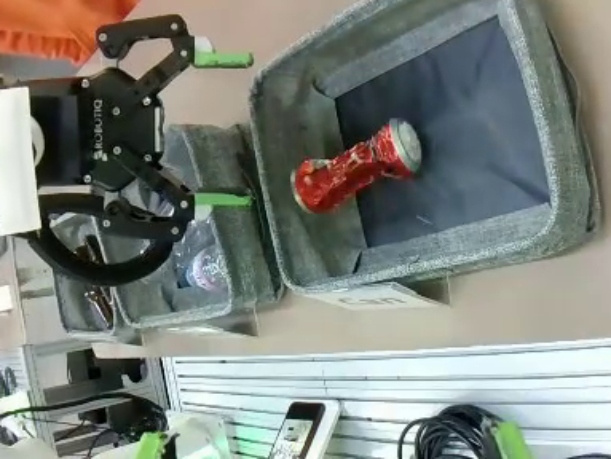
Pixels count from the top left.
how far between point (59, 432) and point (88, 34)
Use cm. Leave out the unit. 202.4
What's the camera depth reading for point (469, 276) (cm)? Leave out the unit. 48.5
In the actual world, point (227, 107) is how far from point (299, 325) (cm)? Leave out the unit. 29.5
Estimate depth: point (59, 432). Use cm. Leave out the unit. 237.4
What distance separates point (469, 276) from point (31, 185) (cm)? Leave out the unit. 35.9
